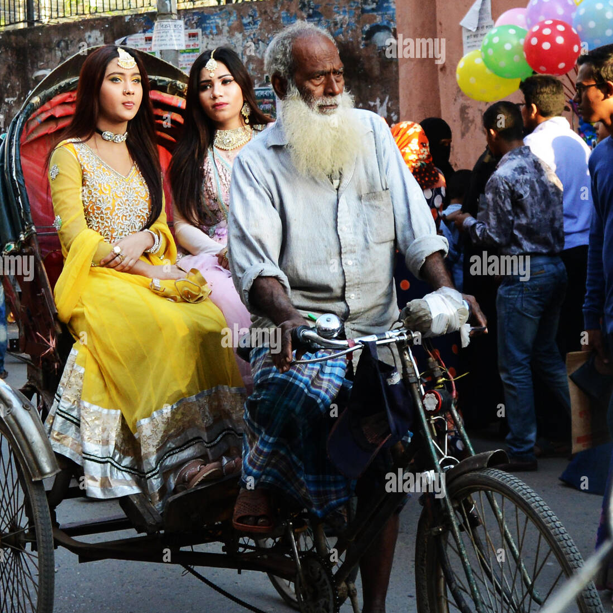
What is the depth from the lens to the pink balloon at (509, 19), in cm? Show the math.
Edges: (494, 22), (527, 22)
Real size across the view ~ 22.7 cm
Size in the image = 527 - 494 = 33 px
Focal length ~ 1040 px
Distance = focal length * real size / size in the image = 1040 * 22.7 / 33 = 715.4 cm
